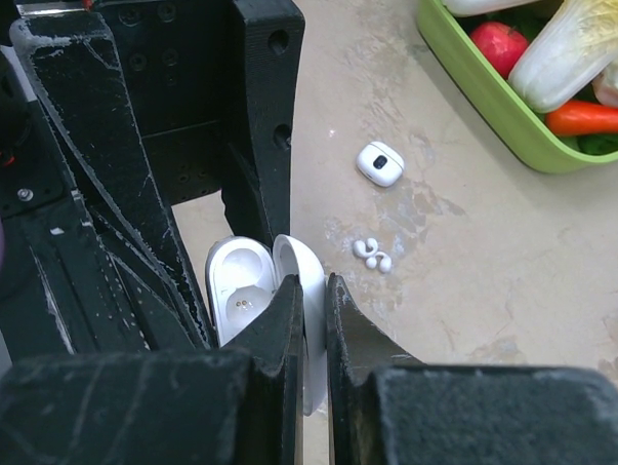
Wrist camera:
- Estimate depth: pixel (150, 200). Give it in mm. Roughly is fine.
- Pixel (150, 200) appears at a camera distance of 130 mm.
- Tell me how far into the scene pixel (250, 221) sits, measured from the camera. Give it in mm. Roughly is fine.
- By my estimate, pixel (250, 221) is 162 mm from the camera.
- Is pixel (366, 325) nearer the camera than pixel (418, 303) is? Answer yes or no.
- yes
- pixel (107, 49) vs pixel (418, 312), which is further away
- Of the two, pixel (107, 49) and pixel (418, 312), the farther is pixel (418, 312).
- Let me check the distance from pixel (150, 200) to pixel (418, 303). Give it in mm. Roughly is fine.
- Taking depth into account, pixel (150, 200) and pixel (418, 303) are 363 mm apart.
